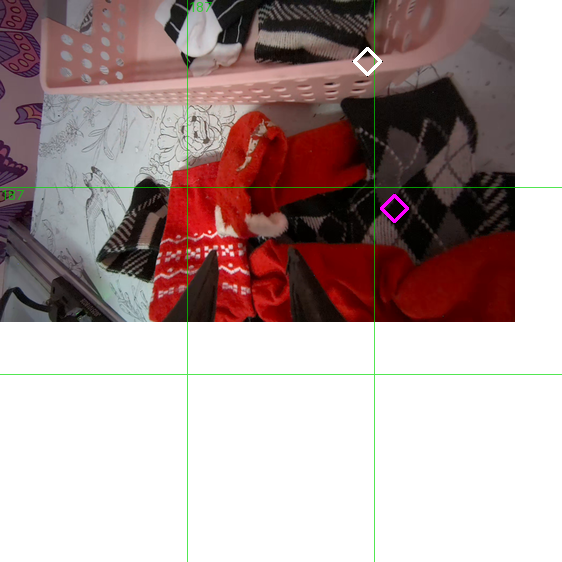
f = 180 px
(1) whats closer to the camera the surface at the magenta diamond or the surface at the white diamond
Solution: surface at the white diamond
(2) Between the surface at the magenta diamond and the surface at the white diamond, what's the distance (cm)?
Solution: 8.8
